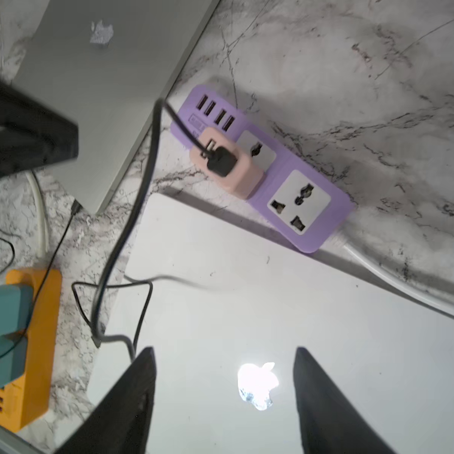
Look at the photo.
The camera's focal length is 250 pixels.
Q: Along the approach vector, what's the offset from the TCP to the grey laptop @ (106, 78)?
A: 25.1 centimetres
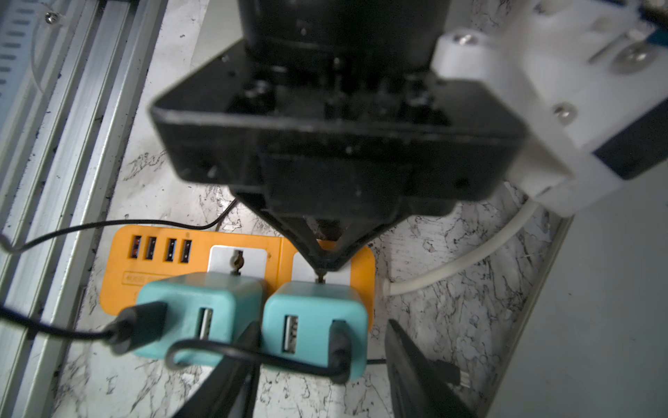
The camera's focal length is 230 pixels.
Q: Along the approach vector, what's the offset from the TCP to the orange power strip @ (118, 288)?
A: 3.7 centimetres
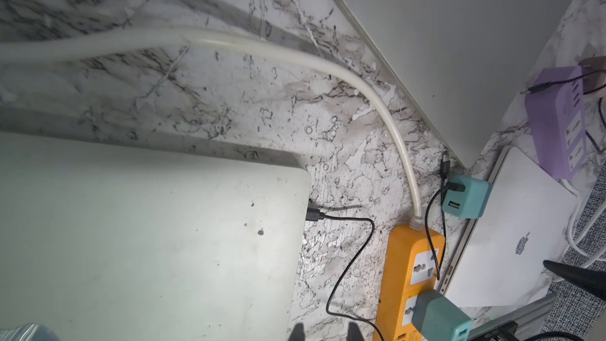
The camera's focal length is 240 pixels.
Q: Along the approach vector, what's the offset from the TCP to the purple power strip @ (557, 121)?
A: 22.3 centimetres
